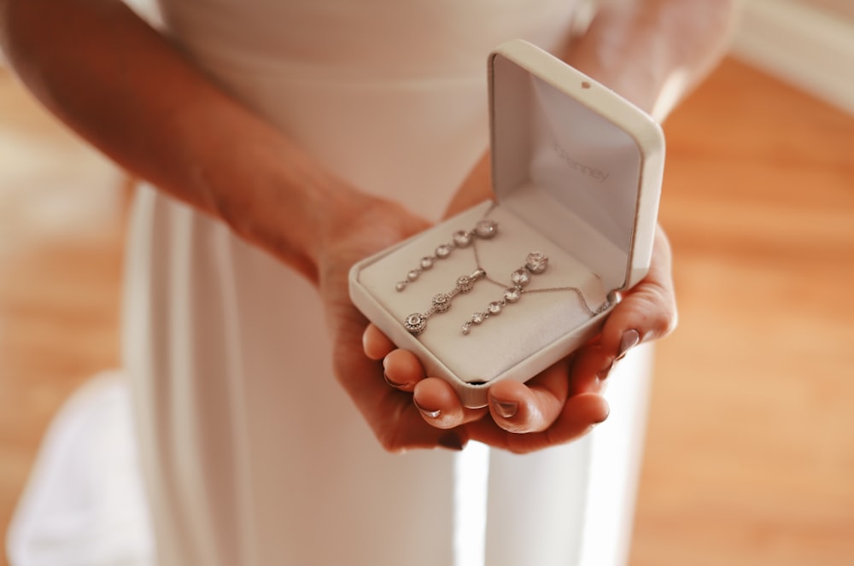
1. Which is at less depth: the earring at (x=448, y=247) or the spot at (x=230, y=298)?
The earring at (x=448, y=247)
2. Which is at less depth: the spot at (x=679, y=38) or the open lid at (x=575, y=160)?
The open lid at (x=575, y=160)
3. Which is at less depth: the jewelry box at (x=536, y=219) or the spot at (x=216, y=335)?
The jewelry box at (x=536, y=219)
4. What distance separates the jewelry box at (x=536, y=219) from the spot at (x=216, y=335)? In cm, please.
Approx. 17.1 centimetres
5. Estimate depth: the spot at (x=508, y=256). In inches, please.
Approx. 20.4 inches
